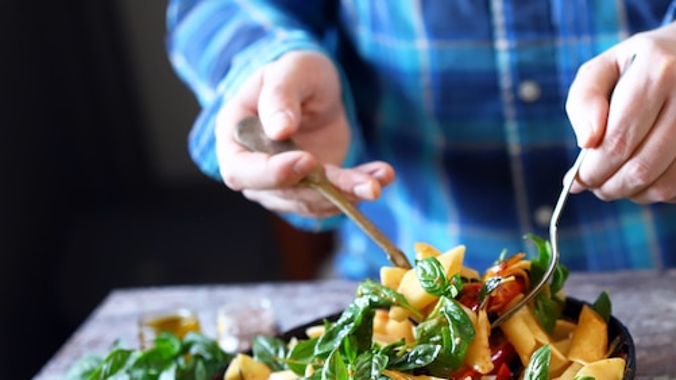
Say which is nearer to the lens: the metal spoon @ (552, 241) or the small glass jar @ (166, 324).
The metal spoon
